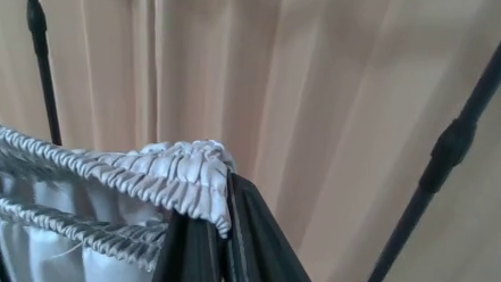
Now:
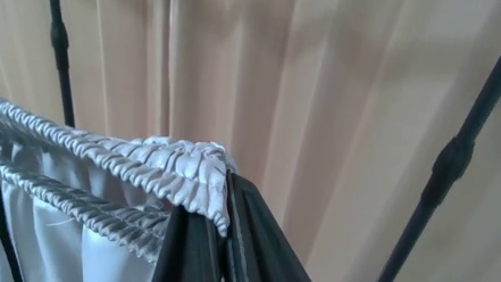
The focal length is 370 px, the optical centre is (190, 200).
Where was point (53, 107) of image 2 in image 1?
[36, 96]
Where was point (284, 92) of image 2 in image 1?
[275, 76]
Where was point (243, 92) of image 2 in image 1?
[232, 77]
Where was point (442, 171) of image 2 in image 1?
[441, 155]
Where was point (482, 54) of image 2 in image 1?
[478, 33]
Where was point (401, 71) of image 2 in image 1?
[395, 52]
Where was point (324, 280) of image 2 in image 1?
[316, 267]
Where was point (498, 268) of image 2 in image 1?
[490, 253]
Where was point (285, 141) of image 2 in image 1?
[276, 127]
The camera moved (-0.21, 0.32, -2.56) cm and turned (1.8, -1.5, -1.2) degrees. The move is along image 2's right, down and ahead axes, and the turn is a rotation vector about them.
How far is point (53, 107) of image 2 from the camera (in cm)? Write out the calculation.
Match in image 1: (36, 96)
Lens distortion: small
Corrected for the turn = (36, 96) rotated by (-1.8, 1.5, 1.2) degrees = (51, 106)
Disparity in x = 51 − 53 = -2 px, too small to triangulate
Estimated depth ≈ 124.4 cm
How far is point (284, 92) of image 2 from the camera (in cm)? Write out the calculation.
Match in image 1: (275, 76)
Lens distortion: small
Corrected for the turn = (275, 76) rotated by (-1.8, 1.5, 1.2) degrees = (287, 90)
Disparity in x = 287 − 284 = 3 px, too small to triangulate
Estimated depth ≈ 82.1 cm
